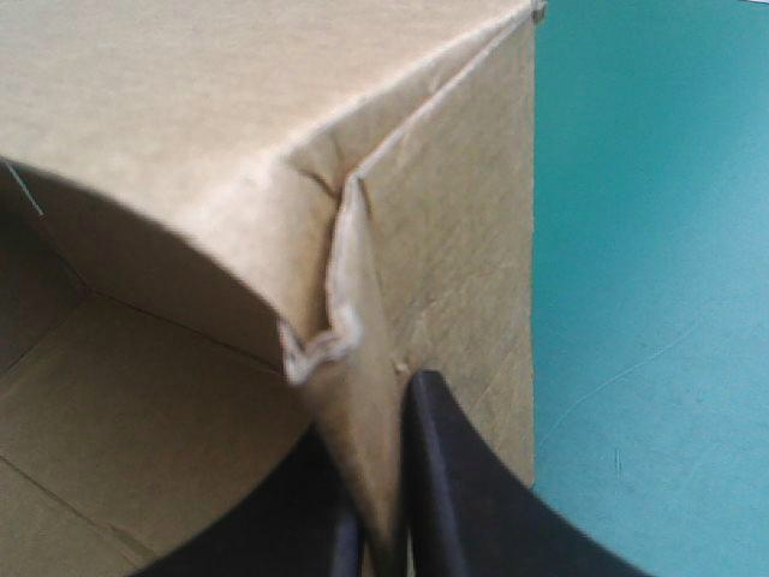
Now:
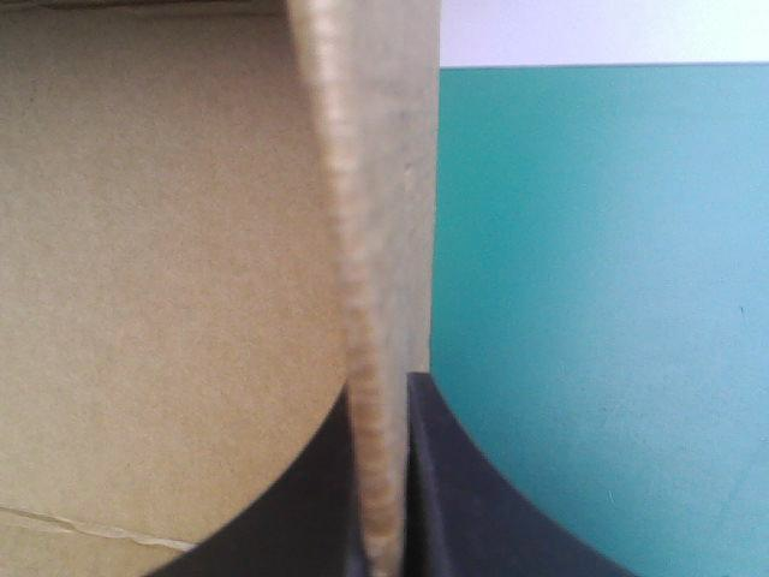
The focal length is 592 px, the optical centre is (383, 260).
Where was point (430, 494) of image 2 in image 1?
on the gripper
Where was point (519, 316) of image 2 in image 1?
[566, 181]
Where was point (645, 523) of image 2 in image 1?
[688, 503]
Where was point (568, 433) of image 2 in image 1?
[591, 338]
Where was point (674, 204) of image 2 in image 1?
out of view
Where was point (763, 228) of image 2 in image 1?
out of view
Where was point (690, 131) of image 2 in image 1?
out of view
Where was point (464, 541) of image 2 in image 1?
on the gripper
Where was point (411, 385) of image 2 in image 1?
on the gripper
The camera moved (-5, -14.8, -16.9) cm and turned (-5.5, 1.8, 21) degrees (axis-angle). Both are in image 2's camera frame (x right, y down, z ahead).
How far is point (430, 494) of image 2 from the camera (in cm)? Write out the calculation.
In image 1: it moves with the camera, so can't triangulate
Depth by eye ≈ 7.7 cm
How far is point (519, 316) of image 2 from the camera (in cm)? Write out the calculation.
In image 1: (566, 181)
Lens distortion: small
Corrected for the turn = (566, 181) rotated by (5.5, -1.8, -21) degrees = (499, 66)
Shift in y = 66 - 316 = -250 px
Pixels from centre = 66 - 260 = -194 px
Depth = (focal length × move down - pixels from centre × move ahead) / shift = (592 × (-14.8) - (-194) × (-16.9)) / (-250) = (-8761.6 - 3278.6) / (-250) = -12040.2 / (-250) = 48.2 cm
